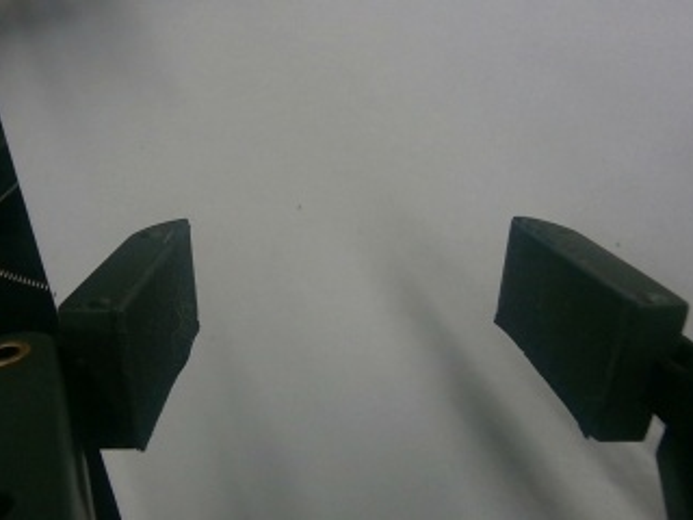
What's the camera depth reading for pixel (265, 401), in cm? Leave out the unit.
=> 16.0
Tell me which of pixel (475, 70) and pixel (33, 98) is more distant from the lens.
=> pixel (33, 98)
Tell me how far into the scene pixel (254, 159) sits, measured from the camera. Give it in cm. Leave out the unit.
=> 20.6
